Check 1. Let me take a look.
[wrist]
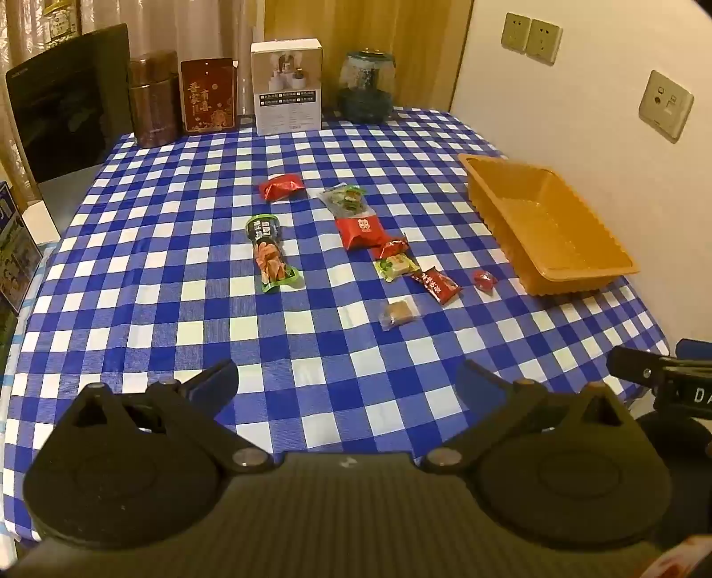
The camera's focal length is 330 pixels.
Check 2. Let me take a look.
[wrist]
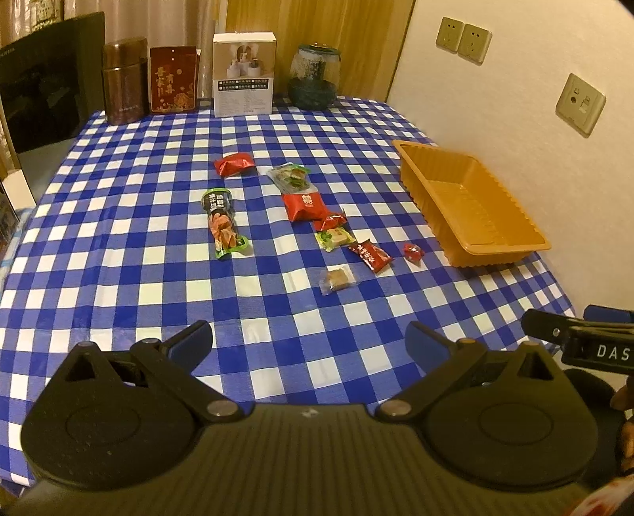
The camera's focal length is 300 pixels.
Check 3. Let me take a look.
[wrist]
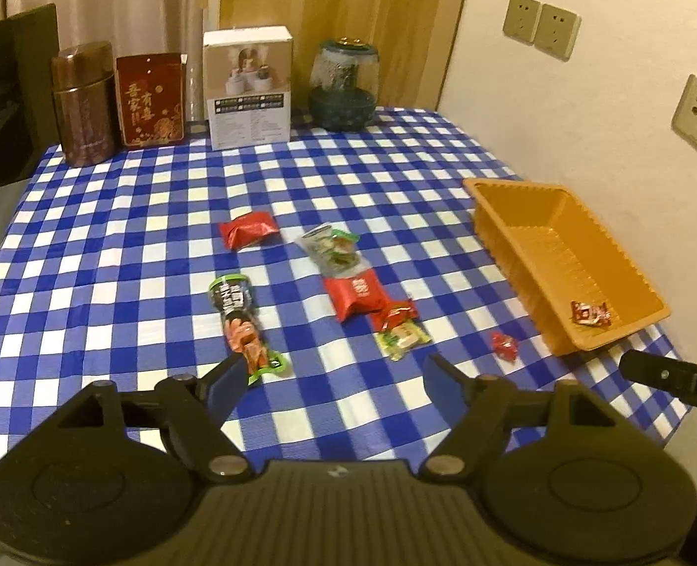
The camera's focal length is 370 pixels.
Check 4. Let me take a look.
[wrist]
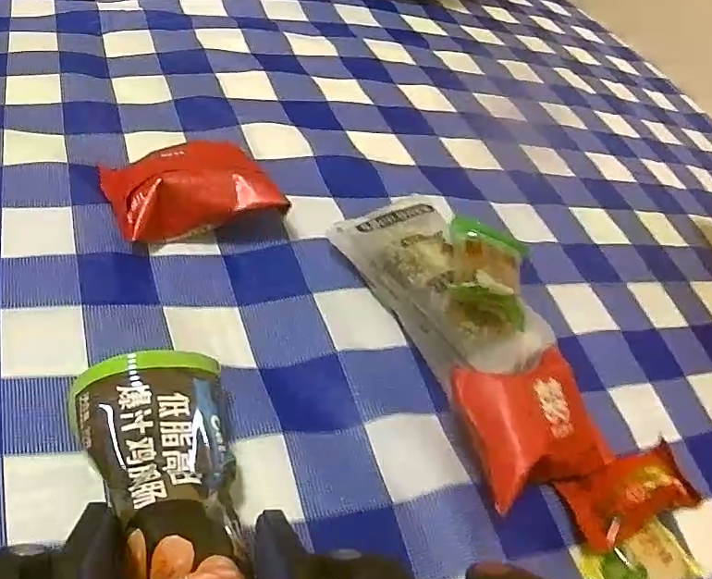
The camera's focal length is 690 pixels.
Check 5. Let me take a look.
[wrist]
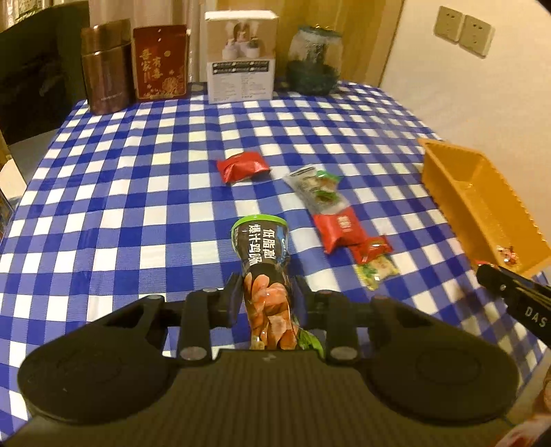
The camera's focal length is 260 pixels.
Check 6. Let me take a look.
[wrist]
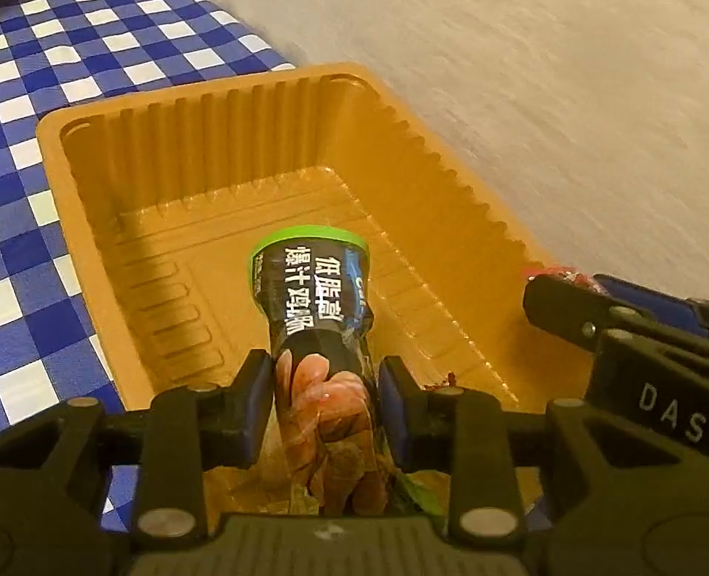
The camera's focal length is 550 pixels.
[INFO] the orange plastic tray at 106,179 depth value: 27.9 cm
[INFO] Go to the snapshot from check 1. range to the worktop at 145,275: 34.1 cm
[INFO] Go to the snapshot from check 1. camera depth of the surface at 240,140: 59.5 cm
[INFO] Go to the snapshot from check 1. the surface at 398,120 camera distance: 71.9 cm
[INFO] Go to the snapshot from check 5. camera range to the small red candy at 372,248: 25.3 cm
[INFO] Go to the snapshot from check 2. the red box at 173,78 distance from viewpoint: 52.2 cm
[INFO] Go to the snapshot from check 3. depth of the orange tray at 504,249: 40.7 cm
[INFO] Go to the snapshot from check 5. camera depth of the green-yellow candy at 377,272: 24.5 cm
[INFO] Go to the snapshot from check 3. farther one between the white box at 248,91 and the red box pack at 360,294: the white box
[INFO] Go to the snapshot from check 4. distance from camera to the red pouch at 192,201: 24.6 cm
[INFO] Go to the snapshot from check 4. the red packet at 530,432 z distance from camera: 19.9 cm
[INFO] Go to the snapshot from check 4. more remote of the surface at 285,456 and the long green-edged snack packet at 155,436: the surface at 285,456
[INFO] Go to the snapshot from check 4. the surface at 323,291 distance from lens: 25.3 cm
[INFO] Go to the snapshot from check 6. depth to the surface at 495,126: 33.5 cm
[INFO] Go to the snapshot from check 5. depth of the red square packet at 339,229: 26.1 cm
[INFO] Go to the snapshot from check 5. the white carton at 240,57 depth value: 41.6 cm
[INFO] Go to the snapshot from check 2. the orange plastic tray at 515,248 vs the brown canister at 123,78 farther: the brown canister
